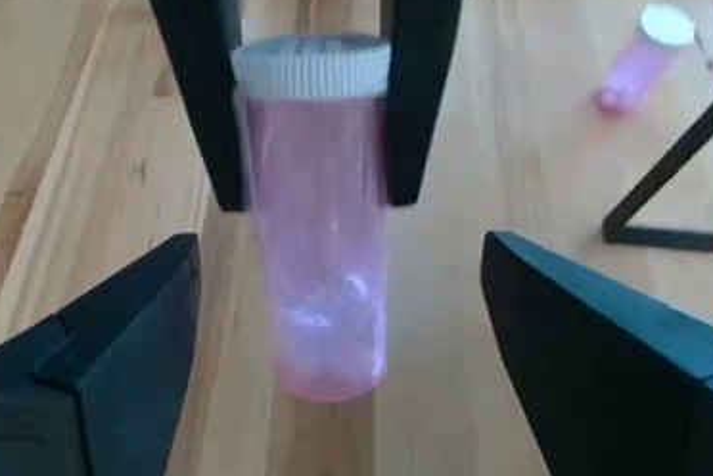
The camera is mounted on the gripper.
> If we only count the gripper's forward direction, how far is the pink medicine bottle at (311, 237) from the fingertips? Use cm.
0.9 centimetres.
